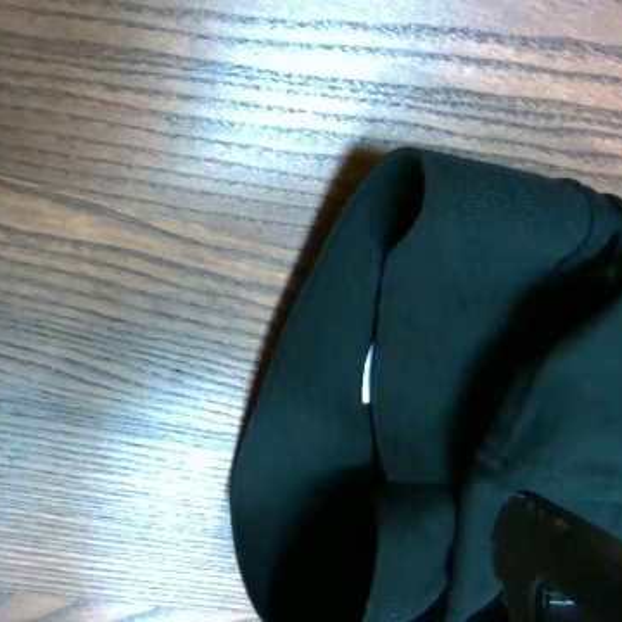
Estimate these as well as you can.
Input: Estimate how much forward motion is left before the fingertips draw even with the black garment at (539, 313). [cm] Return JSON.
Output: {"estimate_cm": 10.1}
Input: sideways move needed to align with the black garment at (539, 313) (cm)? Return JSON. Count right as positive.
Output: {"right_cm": 10.5}
